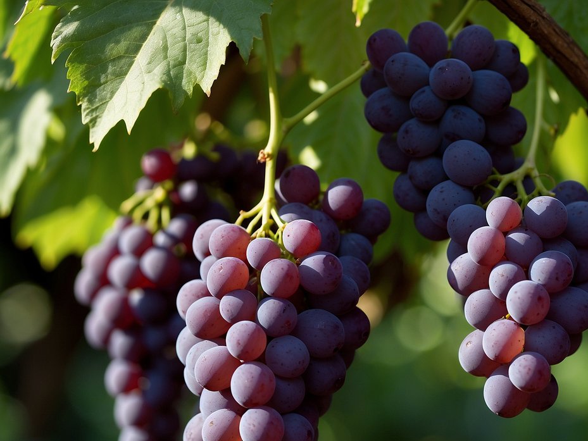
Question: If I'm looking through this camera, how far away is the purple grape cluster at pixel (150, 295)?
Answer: 562 mm

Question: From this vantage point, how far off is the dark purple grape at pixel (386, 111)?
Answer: 467 mm

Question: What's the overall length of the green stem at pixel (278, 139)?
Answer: 88 mm

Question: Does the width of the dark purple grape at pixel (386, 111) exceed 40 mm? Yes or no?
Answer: no

